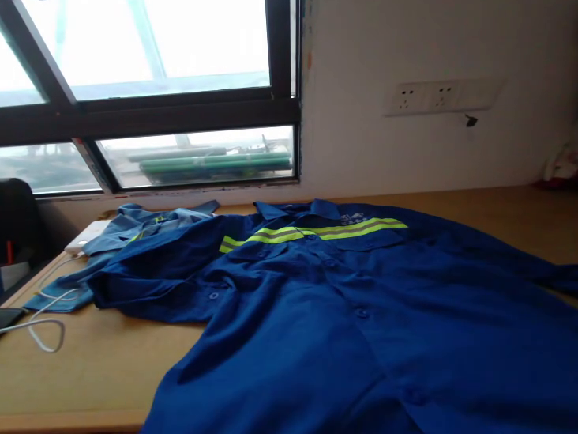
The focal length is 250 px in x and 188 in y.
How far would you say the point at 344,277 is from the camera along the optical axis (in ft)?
1.452

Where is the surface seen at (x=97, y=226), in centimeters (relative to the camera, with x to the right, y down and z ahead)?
(-52.3, 3.4, 61.4)

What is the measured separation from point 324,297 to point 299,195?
1.436 feet

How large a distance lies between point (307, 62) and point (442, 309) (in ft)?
2.109

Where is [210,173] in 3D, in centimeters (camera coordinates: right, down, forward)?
(-25.2, -18.4, 75.1)

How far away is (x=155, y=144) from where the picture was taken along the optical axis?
1210 mm

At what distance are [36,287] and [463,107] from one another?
42.97 inches

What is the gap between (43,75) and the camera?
45.3cm

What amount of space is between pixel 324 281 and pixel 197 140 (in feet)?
3.813

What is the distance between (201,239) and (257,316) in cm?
22.4

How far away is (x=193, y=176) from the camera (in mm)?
767

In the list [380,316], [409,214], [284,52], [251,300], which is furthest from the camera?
[409,214]

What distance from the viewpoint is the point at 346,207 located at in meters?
0.696

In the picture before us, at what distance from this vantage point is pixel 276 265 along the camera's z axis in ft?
1.618

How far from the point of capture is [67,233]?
0.690 metres

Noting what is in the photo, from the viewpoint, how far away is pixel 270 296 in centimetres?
40.8

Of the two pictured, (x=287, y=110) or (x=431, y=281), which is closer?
(x=431, y=281)

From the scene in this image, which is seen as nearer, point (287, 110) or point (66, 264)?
point (66, 264)

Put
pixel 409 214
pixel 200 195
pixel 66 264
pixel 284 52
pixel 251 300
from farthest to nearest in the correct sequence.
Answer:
pixel 200 195
pixel 409 214
pixel 284 52
pixel 66 264
pixel 251 300

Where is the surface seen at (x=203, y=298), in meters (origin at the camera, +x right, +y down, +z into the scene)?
(-0.147, 0.184, 0.413)

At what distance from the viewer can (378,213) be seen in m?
0.668

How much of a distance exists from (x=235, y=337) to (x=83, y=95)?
77.8cm

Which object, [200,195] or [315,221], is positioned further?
[200,195]
